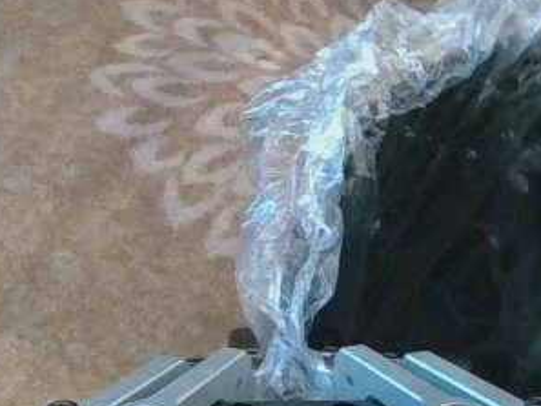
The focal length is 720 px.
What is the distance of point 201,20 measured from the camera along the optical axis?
66.7 centimetres

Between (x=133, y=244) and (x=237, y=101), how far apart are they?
0.17 m

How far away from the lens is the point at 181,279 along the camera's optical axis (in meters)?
0.49

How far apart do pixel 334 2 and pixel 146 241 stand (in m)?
0.35

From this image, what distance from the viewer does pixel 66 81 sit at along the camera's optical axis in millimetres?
584

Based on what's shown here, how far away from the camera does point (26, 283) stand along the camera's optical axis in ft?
1.52

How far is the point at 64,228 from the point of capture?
0.50 meters

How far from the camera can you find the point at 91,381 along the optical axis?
433 mm

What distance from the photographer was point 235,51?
25.48 inches

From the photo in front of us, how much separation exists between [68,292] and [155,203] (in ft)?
0.31

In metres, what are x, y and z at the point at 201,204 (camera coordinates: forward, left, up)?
(0.532, 0.051, -0.001)

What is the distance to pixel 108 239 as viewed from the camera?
496mm

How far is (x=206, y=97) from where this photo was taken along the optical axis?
603mm

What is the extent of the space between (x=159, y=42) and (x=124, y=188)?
0.17 m

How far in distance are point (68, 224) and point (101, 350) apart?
0.10 m

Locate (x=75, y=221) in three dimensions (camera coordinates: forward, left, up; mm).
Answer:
(501, 137, -13)

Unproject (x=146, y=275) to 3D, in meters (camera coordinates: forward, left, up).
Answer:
(0.484, 0.084, -0.049)
